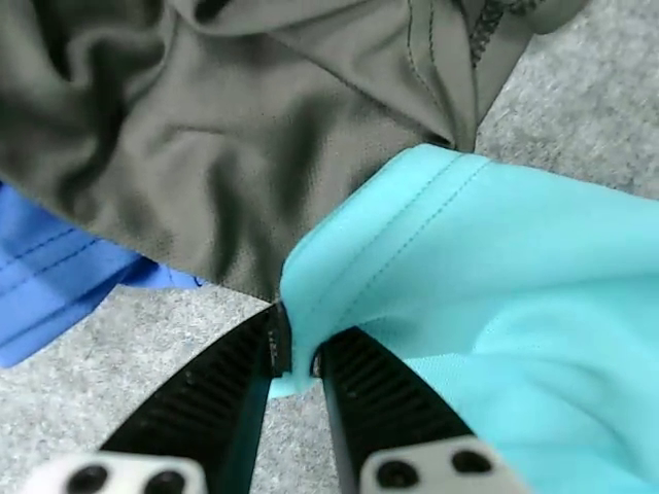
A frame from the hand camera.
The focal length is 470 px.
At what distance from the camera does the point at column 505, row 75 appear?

14.3 cm.

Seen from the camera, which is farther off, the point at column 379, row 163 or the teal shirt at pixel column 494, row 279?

The point at column 379, row 163.

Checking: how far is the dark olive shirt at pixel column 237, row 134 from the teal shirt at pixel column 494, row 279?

8.1 cm.

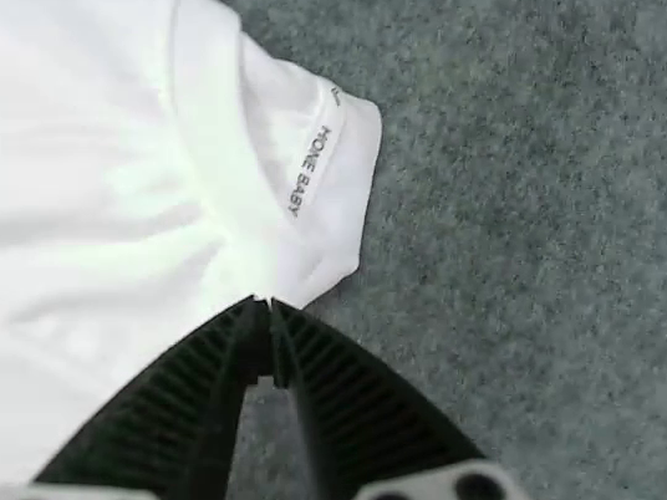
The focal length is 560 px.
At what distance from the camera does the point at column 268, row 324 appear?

12.8 cm.

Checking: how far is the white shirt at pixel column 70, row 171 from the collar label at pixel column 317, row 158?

7.0 cm.

